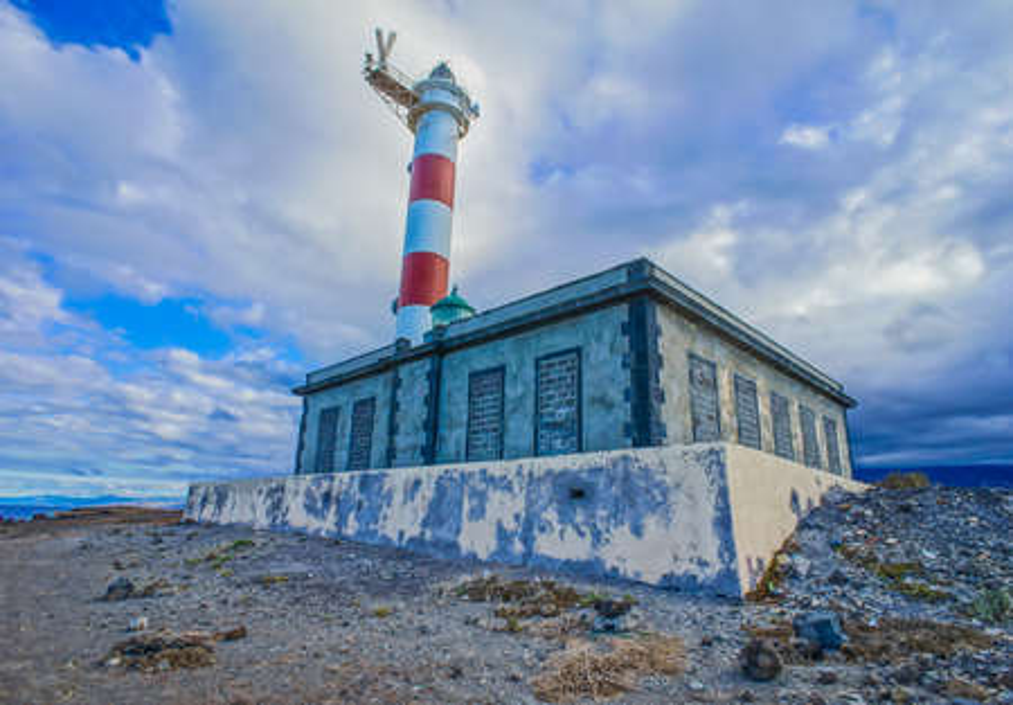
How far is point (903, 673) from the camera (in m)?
2.93
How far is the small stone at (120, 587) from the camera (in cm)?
558.4
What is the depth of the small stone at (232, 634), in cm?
397.9
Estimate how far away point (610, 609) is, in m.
4.15
